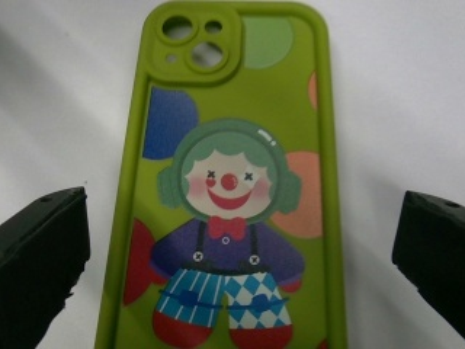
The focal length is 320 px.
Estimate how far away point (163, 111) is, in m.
0.12
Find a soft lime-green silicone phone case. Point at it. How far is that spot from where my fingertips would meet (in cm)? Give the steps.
Where the fingertips would meet: pixel (234, 193), depth ≈ 11.2 cm
Soft lime-green silicone phone case: pixel (223, 279), depth ≈ 10.0 cm
Forward = object depth - fingertip depth = 10.0 - 11.2 = -1.2 cm
Right of the fingertips ≈ -0.4 cm
Down from the fingertips ≈ 2.7 cm
Distance = sqrt(forward^2 + right^2 + down^2) = sqrt((-1.2)^2 + (-0.4)^2 + 2.7^2) = 3.0 cm
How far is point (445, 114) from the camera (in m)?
0.12
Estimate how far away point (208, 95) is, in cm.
12.0
